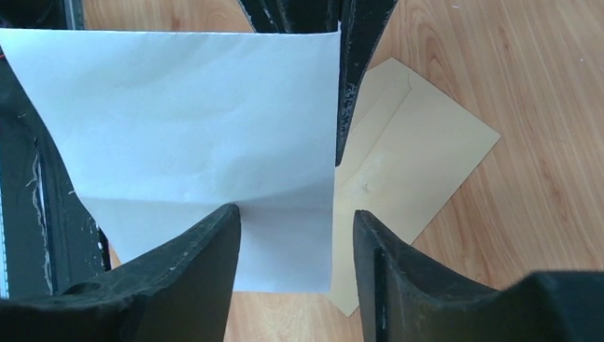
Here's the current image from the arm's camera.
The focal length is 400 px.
- Q: distance between point (x=448, y=204) and point (x=211, y=177)? Answer in cm. Tell me briefly.
- Estimated: 28.3 centimeters.
- Point (x=41, y=78) and point (x=36, y=126): how much farther off is the second one? Answer in cm. Tell me briefly.
- Estimated 35.4 centimeters.
- I want to know how far point (x=514, y=237) is from the camera. Answer in cm. Tell me briefly.
- Maybe 35.0 centimeters.
- How far does the camera sit from point (x=432, y=206)? Answer in cm. Tell me briefly.
- Roughly 36.8 centimeters.
- What's the distance to point (x=515, y=249) from the camera position? Answer in cm. Tell me briefly.
- Looks like 34.8 centimeters.
